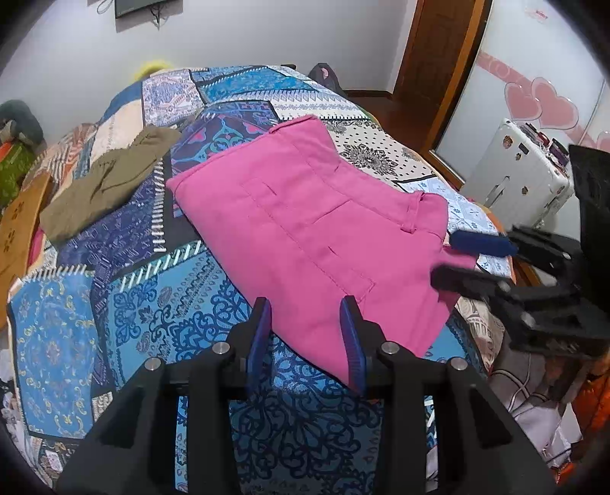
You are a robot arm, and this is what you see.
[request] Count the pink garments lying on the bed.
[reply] There is one pink garment on the bed.
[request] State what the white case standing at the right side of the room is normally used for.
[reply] It is used for carrying clothes and belongings when traveling.
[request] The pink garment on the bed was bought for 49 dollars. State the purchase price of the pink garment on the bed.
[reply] 49 dollars
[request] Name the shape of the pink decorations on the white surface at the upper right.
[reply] Heart-shaped
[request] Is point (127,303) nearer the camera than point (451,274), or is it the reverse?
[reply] point (451,274)
